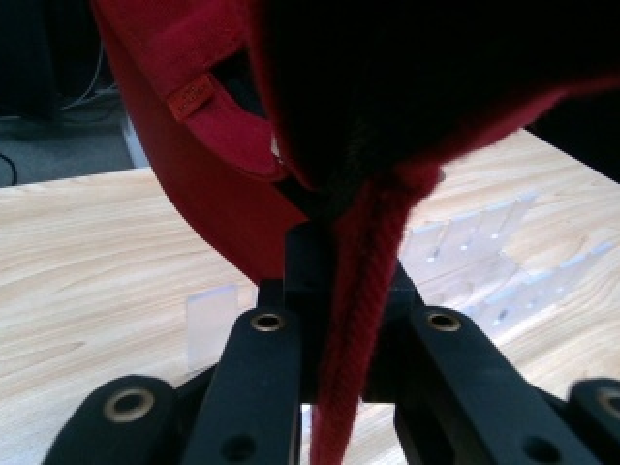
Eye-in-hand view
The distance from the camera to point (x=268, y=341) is seven centimetres.
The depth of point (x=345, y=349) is seven centimetres.
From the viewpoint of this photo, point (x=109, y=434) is five centimetres away.
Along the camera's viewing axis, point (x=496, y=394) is six centimetres out.
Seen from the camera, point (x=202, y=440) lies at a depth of five centimetres.
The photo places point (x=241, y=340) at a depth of seven centimetres.
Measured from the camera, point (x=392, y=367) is eight centimetres away.
